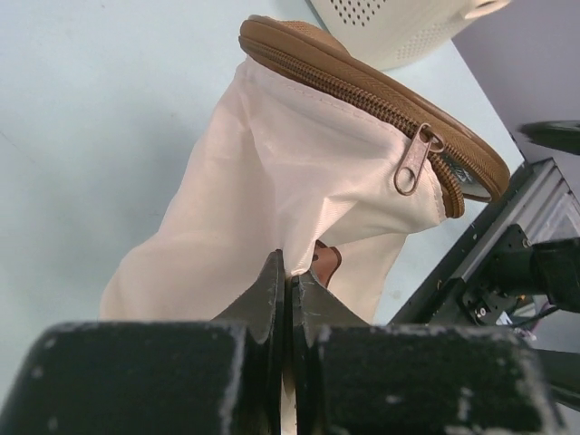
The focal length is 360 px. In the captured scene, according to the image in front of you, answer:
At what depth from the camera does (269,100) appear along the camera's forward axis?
0.162 m

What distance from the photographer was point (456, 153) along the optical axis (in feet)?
0.464

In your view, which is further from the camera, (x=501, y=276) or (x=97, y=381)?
(x=501, y=276)

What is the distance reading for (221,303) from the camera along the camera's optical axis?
6.50 inches

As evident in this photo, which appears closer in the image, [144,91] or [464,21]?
[144,91]

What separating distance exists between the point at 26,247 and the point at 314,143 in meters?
0.270

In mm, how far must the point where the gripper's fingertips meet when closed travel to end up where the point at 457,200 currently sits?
79

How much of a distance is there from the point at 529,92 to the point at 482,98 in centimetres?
9.7

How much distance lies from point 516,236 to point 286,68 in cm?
55.0

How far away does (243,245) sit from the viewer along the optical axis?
0.168 meters

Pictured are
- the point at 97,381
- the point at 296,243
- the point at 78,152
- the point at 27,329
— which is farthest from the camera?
the point at 78,152

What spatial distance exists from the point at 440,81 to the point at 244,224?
1.779 ft

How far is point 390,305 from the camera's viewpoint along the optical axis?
43.8 cm

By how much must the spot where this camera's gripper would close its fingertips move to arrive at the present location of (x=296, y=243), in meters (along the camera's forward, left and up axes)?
(-0.024, -0.003, 0.010)

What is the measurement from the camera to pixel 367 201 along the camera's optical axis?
0.458 feet

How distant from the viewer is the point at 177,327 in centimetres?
3.5

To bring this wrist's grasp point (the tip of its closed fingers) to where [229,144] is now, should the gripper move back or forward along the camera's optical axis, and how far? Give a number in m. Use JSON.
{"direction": "forward", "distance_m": 0.027}

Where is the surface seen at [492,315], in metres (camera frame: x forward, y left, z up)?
(0.497, -0.282, -0.135)

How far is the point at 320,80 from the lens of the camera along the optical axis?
0.143 m

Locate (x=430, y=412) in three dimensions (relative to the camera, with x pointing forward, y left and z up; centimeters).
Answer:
(3.0, -1.2, -1.6)

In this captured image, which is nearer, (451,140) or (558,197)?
(451,140)

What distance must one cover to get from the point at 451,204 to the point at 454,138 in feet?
0.101

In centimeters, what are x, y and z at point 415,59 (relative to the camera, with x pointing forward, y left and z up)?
(53.2, -18.5, 24.4)

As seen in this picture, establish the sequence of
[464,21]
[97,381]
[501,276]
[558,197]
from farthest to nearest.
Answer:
[558,197], [501,276], [464,21], [97,381]

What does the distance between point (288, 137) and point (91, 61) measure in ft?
0.960

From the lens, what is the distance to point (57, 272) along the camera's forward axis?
0.957ft

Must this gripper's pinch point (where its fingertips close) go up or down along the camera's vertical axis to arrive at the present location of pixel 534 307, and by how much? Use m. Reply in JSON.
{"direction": "down", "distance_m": 0.118}
